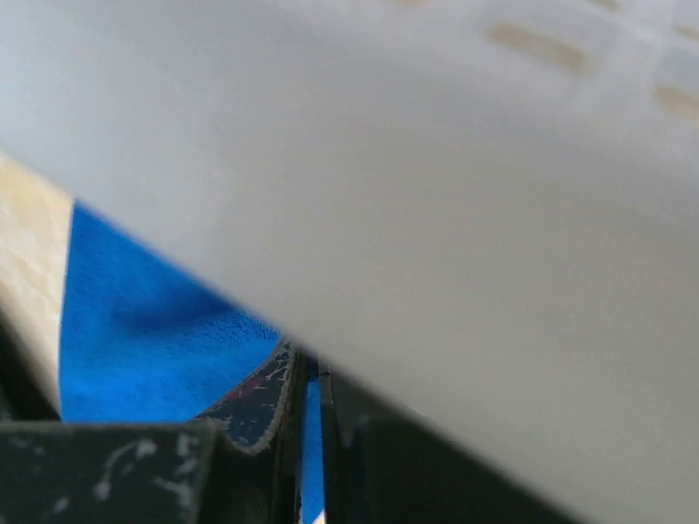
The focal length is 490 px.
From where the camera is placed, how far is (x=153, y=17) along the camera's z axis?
0.150m

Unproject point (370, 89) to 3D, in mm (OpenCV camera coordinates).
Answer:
(6, -46, 130)

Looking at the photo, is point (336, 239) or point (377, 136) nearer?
point (377, 136)

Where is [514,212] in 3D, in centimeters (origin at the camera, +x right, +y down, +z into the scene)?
(4.3, -1.3, 12.9)

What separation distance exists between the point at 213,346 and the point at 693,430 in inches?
6.56

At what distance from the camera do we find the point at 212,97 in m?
0.154

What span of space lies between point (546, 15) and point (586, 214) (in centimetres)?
4.8

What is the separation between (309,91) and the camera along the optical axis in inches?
5.45

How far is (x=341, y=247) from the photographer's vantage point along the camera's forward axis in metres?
0.156

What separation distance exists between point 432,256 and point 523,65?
0.056 m

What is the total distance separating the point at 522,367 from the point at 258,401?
9.1 centimetres

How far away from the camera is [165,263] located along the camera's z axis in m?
0.196

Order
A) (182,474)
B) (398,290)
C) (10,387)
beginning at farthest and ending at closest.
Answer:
(10,387) > (398,290) > (182,474)

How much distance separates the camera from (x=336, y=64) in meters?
0.132

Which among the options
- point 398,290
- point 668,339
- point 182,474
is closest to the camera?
point 182,474

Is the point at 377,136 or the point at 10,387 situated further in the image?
the point at 10,387

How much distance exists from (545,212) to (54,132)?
0.190m

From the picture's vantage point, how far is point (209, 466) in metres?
0.033

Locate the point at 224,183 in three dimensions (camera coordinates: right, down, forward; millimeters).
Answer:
(-43, -27, 167)

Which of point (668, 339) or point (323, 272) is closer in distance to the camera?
point (668, 339)

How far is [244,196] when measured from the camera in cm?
16.6

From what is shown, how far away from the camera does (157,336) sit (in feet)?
0.705

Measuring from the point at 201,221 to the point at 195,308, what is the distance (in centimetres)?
4.1
